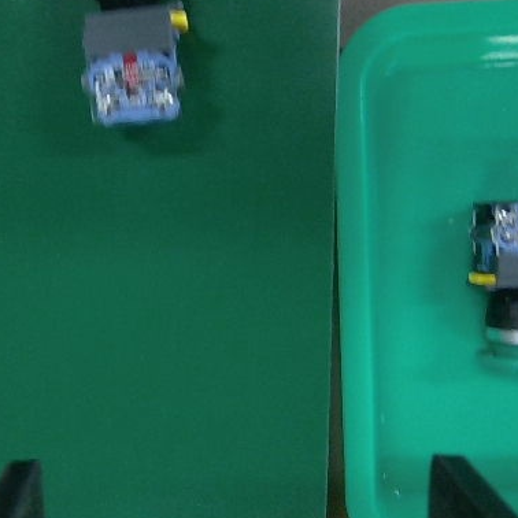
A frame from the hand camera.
Query: Across and up/down, how far is the teal-green tray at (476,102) from where the TCP is pointing? Use a full sentence.
Result: The gripper is lined up with the teal-green tray once it moves 13.1 cm to the right and 11.3 cm up.
Query: Still short of the teal-green tray after the jaws advance 30 cm straight ahead?
Result: No.
